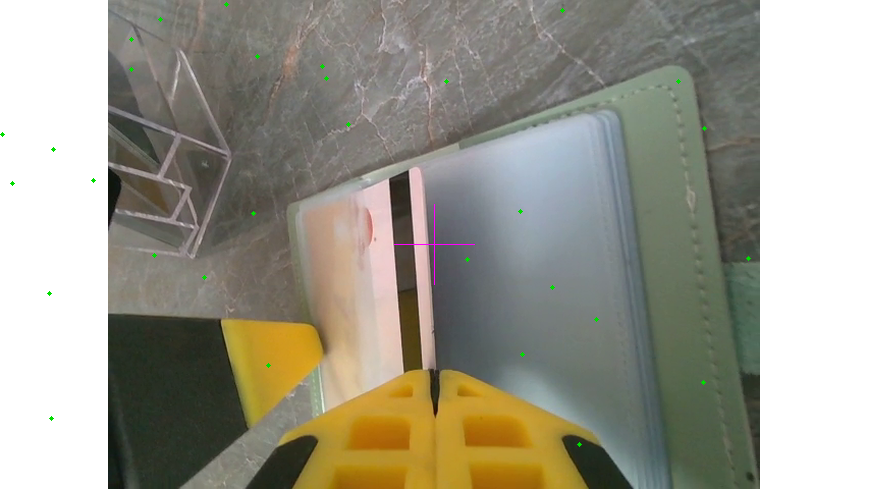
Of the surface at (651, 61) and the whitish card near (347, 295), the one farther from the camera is the whitish card near (347, 295).
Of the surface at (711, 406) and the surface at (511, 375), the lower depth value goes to the surface at (711, 406).
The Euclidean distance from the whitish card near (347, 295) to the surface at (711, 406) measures 11.5 cm.
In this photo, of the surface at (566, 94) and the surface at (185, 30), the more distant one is the surface at (185, 30).
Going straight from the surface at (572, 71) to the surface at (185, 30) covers 27.0 cm.
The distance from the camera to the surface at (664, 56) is 8.4 cm.
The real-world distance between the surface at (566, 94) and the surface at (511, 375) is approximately 7.7 cm.
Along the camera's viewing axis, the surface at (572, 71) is 9.7 cm out.
